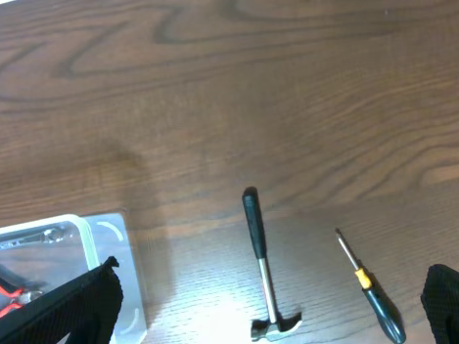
For a person standing opposite the camera and facing it, which side of the hammer seen at column 275, row 327 is the screwdriver seen at column 392, row 328 on from their point of view, right or left?
Answer:
left
To separate the hammer seen at column 275, row 327 from the screwdriver seen at column 392, row 328 by inserting the gripper between them, on which side of the screwdriver seen at column 392, row 328 does it enter in the image, right or left?
Answer:
left
